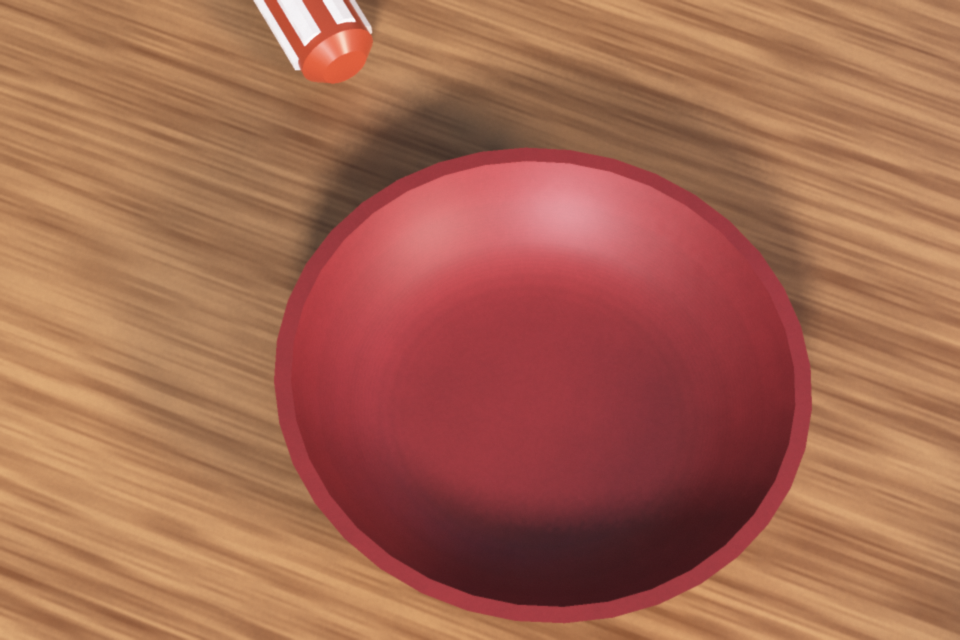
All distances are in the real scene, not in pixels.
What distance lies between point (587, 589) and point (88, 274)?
114 millimetres

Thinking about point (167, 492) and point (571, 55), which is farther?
point (571, 55)

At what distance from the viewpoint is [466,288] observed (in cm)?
51.7

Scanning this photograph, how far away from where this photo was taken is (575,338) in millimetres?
514

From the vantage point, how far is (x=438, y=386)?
50.8 centimetres

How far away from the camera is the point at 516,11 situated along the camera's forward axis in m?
0.555

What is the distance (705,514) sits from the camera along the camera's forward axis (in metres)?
0.492

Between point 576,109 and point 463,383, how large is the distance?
0.068 metres

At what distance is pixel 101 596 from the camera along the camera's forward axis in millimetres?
488

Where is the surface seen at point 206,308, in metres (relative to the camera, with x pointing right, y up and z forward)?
(-0.051, 0.002, 0.518)

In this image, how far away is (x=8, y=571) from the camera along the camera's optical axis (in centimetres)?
48.9

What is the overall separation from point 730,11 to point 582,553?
0.127m

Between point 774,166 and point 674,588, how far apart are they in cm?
10.4

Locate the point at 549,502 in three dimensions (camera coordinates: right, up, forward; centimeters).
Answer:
(1.2, -3.3, 49.7)

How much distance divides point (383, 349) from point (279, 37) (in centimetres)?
7.0

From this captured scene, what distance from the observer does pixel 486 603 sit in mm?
470

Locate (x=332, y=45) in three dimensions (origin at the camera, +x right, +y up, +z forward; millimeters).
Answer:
(-28, 52, 531)

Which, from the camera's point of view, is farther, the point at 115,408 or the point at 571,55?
the point at 571,55

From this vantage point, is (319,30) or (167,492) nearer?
(167,492)

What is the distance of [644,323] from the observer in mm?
516

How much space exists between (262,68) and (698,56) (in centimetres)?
8.6
